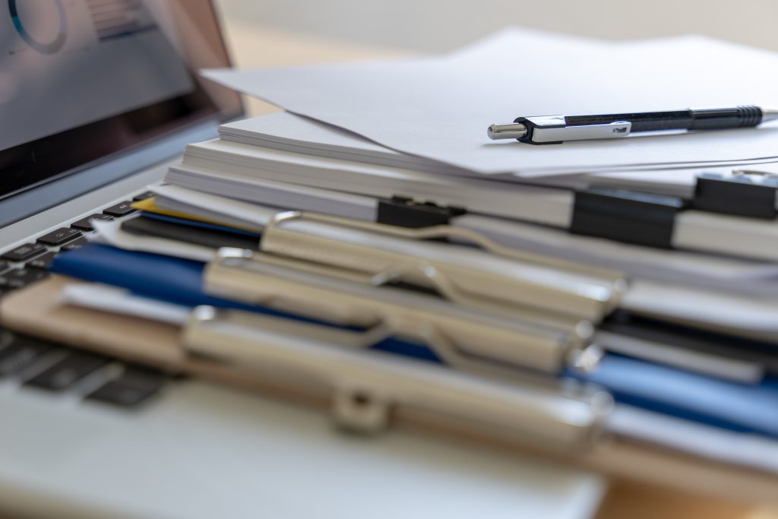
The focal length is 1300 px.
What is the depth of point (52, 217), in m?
0.464
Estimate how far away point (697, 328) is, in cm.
36.7
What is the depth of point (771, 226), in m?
0.381
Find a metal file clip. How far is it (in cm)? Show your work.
Position in the image: (394, 381)
Edges: (186, 331), (600, 431)
Size in pixels = √((600 − 186)² + (431 − 331)²) = 426 px
True size ≈ 11.4 cm
Distance from the camera = focal length × true size ÷ size in pixels = 1300 × 11.4 ÷ 426 = 34.8 cm
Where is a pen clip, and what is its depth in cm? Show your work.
Position in the image: (566, 131)
Edges: (513, 121), (630, 131)
Size in pixels = √((630 − 513)² + (131 − 121)²) = 117 px
True size ≈ 4.0 cm
Distance from the camera = focal length × true size ÷ size in pixels = 1300 × 4.0 ÷ 117 = 44.4 cm
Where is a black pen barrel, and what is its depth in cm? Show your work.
Position in the image: (677, 120)
Edges: (566, 121), (760, 117)
Size in pixels = √((760 − 566)² + (121 − 117)²) = 194 px
True size ≈ 7.1 cm
Distance from the camera = focal length × true size ÷ size in pixels = 1300 × 7.1 ÷ 194 = 47.6 cm
